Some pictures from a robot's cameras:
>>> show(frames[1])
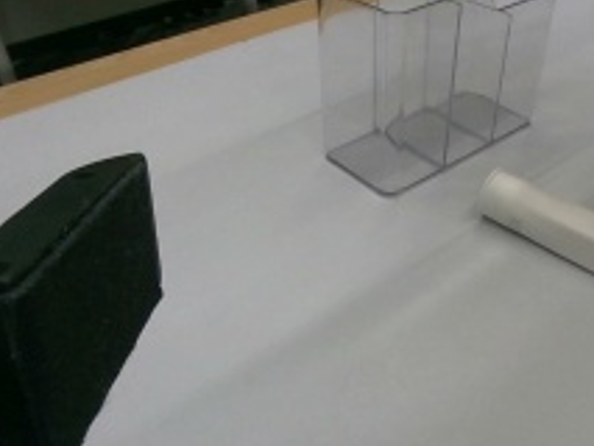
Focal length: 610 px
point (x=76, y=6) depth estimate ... 170.9 cm
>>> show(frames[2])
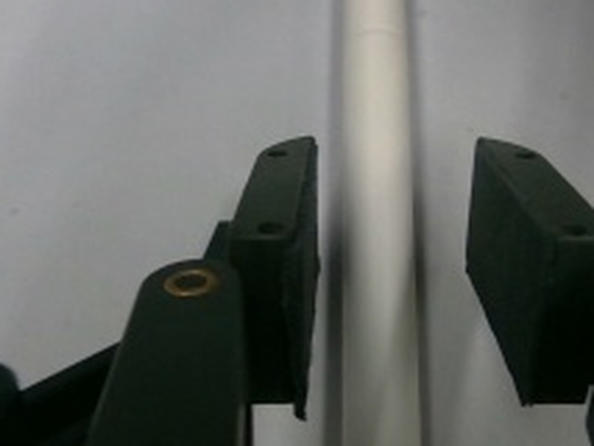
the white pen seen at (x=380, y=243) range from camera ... 10.3 cm
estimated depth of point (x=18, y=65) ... 12.9 cm
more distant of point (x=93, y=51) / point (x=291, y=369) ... point (x=93, y=51)
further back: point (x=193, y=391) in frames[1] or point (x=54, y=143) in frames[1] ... point (x=54, y=143) in frames[1]
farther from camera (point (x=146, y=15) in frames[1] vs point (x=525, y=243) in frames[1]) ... point (x=146, y=15) in frames[1]
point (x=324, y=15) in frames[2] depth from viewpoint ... 13.1 cm
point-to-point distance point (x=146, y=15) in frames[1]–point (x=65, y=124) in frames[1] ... 194.1 cm
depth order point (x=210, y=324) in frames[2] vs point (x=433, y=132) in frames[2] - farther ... point (x=433, y=132) in frames[2]
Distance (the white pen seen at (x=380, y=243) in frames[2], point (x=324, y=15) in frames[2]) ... 5.7 cm
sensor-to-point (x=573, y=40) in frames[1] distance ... 46.8 cm
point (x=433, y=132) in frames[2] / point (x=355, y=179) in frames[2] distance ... 2.5 cm
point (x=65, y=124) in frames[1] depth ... 41.7 cm
